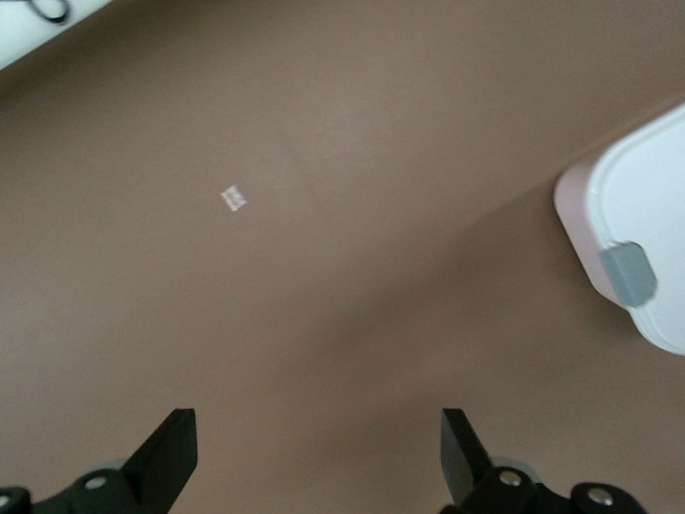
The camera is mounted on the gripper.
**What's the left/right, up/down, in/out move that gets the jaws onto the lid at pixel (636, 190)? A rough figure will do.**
right by 0.29 m, then up by 0.11 m, then forward by 0.25 m

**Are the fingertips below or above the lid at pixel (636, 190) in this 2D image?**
below

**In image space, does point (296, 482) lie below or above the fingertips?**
below

